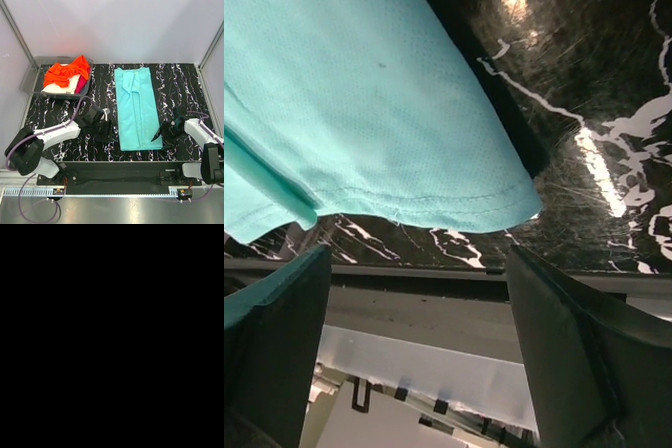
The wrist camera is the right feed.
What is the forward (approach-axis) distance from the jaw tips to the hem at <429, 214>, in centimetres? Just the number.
1.7

